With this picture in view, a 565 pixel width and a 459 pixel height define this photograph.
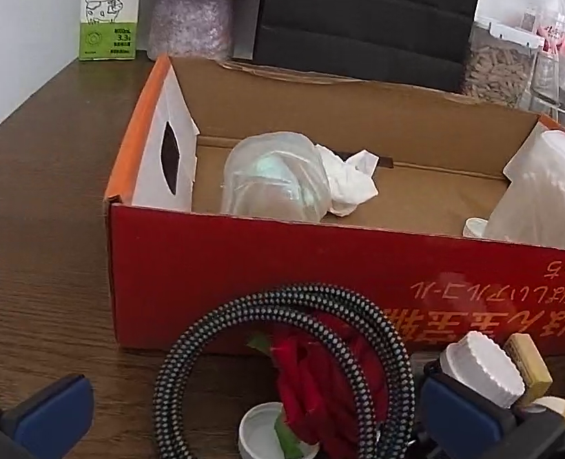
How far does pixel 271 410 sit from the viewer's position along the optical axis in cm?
18.5

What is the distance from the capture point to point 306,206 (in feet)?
0.841

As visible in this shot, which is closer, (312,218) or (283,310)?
(283,310)

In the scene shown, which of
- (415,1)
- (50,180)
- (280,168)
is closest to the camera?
(280,168)

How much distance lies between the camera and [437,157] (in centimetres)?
42.3

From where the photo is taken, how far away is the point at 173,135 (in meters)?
0.302

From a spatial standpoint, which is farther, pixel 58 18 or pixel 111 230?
pixel 58 18

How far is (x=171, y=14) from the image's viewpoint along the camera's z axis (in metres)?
0.559

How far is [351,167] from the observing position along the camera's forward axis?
1.118ft

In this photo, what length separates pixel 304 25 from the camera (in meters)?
0.566

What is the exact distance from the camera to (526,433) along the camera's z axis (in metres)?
0.084

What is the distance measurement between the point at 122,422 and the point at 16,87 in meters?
0.679

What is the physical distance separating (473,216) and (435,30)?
0.308m

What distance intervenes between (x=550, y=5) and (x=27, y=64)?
0.768 meters

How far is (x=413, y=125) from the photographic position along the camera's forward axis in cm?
40.5

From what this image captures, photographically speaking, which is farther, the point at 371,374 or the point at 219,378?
the point at 219,378

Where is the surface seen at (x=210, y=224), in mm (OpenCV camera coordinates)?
(-24, -2, 172)

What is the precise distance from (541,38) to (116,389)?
0.656 metres

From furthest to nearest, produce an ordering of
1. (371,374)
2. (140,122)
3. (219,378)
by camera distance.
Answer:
(140,122) > (219,378) > (371,374)

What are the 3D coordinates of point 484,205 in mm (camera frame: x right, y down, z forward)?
(161, -20, 389)

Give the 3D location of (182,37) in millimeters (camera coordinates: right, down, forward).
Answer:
(-116, -228, 571)

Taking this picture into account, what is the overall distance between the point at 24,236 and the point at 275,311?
6.73 inches

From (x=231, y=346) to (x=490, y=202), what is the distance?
0.274 m
